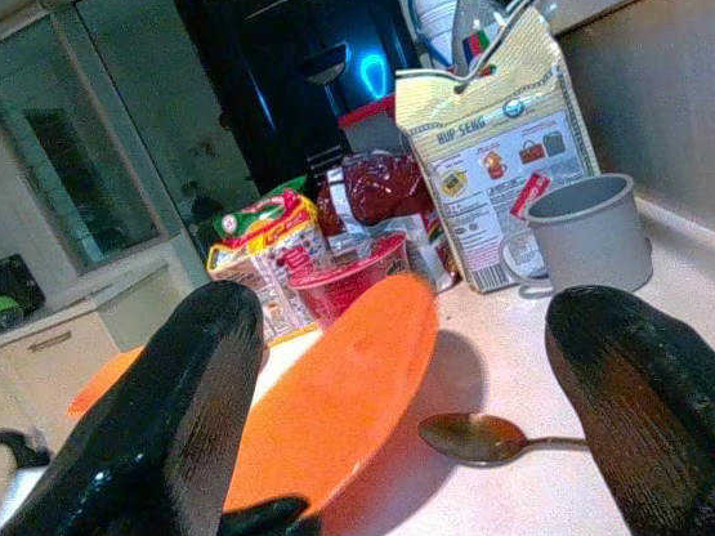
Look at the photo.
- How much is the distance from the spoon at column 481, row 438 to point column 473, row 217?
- Around 24 cm
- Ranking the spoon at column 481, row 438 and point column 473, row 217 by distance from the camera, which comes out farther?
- Point column 473, row 217
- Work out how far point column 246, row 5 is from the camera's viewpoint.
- Around 69 cm
